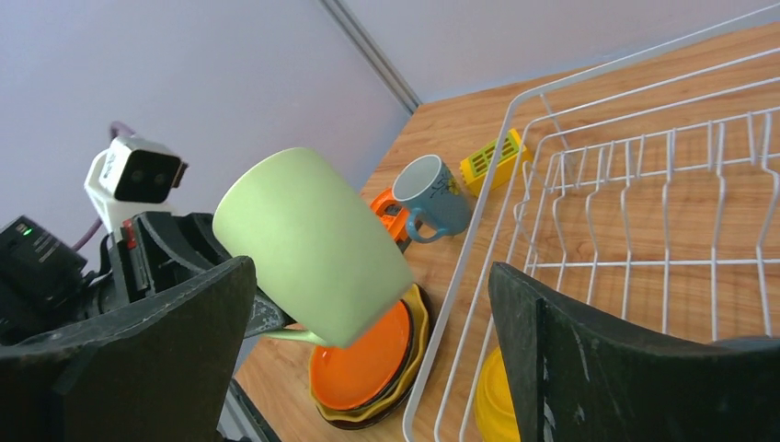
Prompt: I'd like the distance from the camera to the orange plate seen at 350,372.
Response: I'd say 0.479 m.

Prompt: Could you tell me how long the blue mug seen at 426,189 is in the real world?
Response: It's about 0.113 m long.

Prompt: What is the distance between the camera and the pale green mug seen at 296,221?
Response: Looks like 0.205 m.

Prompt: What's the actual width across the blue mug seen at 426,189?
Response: I'd say 0.076 m.

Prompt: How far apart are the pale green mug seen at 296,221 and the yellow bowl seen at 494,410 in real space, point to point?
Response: 0.226 m

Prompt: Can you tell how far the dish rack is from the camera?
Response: 0.398 m or so.

